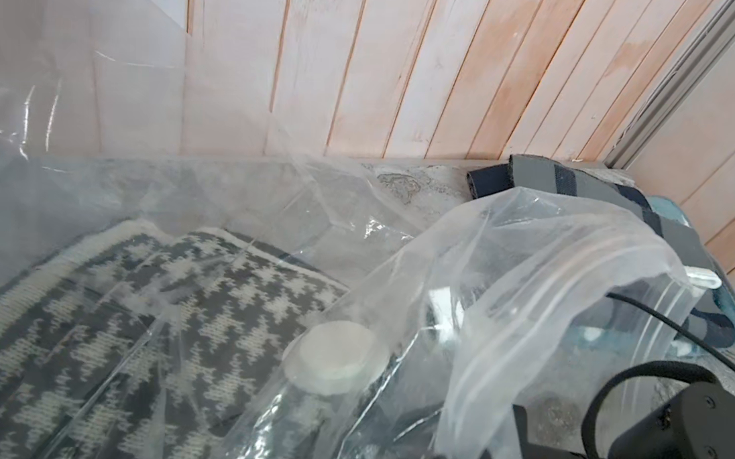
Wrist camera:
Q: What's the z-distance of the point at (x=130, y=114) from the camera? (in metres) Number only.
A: 0.438
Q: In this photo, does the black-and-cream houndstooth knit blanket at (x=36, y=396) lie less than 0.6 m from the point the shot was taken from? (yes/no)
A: Yes.
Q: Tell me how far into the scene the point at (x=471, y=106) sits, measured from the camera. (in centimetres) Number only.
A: 55.6
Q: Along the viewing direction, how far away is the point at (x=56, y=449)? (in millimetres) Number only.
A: 241
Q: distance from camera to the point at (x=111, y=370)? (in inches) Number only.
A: 10.6
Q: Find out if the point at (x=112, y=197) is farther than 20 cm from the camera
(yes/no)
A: Yes.
